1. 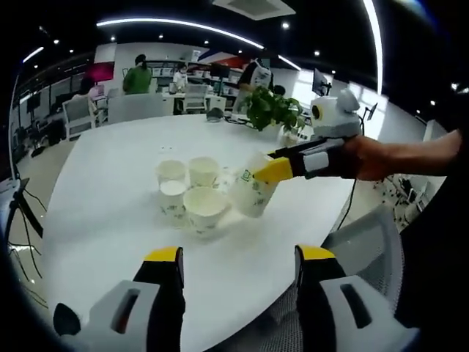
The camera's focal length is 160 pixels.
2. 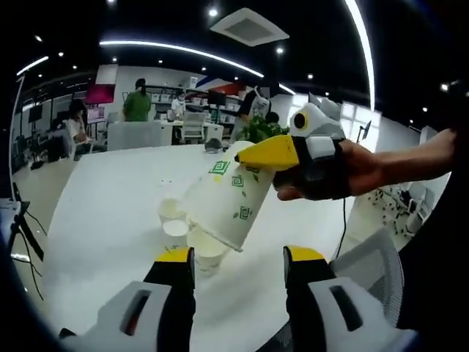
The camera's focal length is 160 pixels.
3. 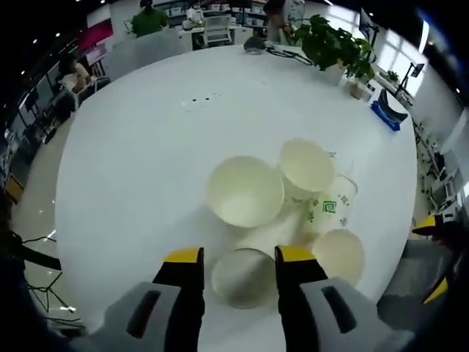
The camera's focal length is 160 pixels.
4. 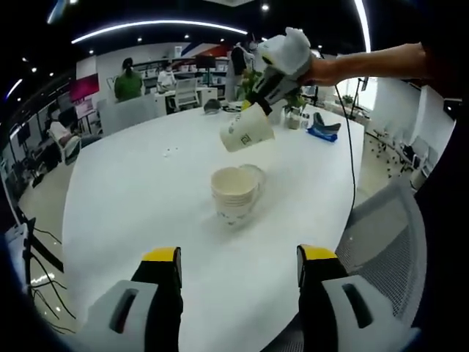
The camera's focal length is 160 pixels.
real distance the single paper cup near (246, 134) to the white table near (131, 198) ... 33.5 cm
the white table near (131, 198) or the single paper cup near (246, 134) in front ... the single paper cup
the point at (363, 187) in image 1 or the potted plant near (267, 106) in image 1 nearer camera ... the potted plant near (267, 106) in image 1
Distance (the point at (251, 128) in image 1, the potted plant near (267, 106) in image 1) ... 31.5 cm
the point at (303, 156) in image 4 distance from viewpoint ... 54.9 cm
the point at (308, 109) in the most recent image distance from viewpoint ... 137.4 cm
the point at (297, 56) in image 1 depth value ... 401.3 cm
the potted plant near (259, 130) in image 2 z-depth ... 81.9 cm
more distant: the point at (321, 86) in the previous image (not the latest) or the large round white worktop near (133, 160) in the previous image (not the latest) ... the point at (321, 86) in the previous image (not the latest)
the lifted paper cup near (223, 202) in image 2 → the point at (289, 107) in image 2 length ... 663.5 cm
